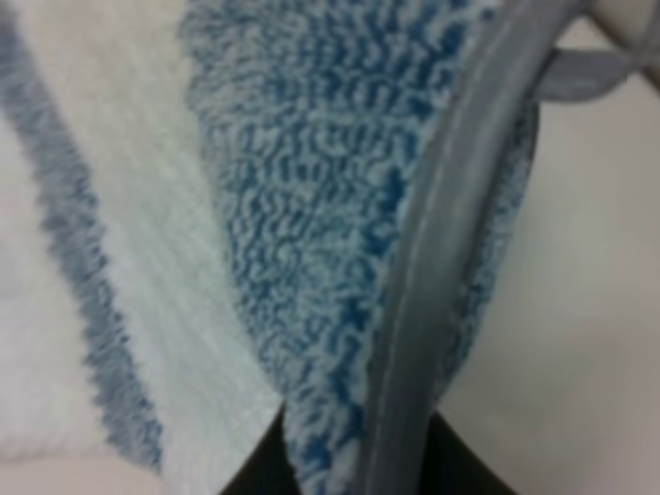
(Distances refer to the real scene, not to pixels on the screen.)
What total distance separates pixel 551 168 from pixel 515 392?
0.112 m

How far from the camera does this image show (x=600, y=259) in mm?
307

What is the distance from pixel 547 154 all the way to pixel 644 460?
0.594 ft

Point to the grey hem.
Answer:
(444, 248)

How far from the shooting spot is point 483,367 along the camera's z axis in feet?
1.013

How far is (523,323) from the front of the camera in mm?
307

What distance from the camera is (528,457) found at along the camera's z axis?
12.86 inches

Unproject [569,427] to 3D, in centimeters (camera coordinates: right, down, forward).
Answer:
(12.3, 9.3, 32.7)

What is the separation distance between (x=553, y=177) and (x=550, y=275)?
4.7 cm

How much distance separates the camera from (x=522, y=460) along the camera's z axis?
326 millimetres

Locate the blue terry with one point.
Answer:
(309,206)

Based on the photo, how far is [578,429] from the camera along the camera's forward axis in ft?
1.078

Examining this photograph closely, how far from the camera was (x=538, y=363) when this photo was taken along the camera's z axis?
1.031ft

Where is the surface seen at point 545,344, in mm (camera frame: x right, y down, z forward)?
(105, 48, 312)

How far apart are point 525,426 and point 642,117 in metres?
0.161

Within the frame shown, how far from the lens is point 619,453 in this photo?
338 mm
